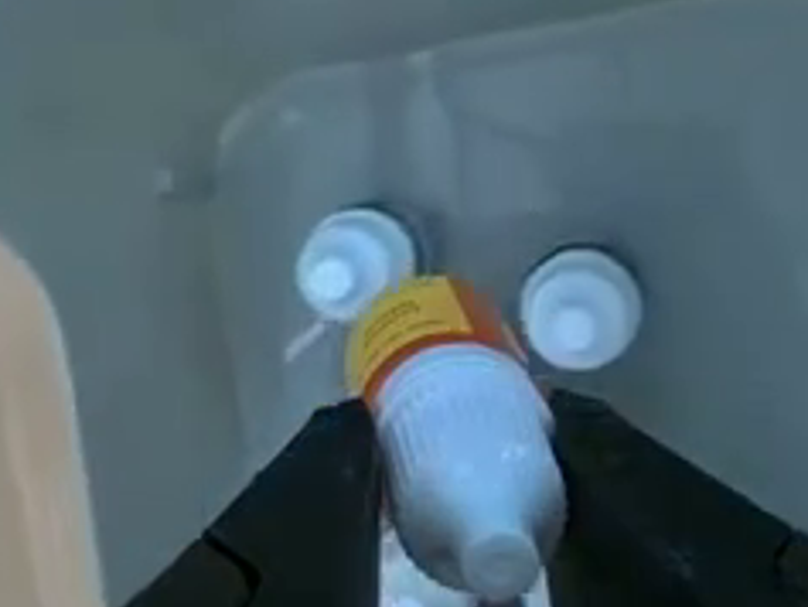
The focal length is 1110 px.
Question: If depth keying removed only the more distant of the white cap at x=584, y=291 and the small white-capped bottle at x=441, y=380, would the small white-capped bottle at x=441, y=380 disappear from the picture?
Answer: No.

Question: In an unmirrored copy of the camera image, which side of the white cap at x=584, y=291 would the small white-capped bottle at x=441, y=380 appear on: left or right?
Answer: Left.

Question: With the least rotation, the arm should get the white cap at x=584, y=291 off the edge of the image. Should the camera yaw right or left?
Answer: Left.

Question: If this scene were split into depth-ordered layers for compositing, would the layer for the white cap at x=584, y=291 sit above the layer for the small white-capped bottle at x=441, y=380?
Answer: No.

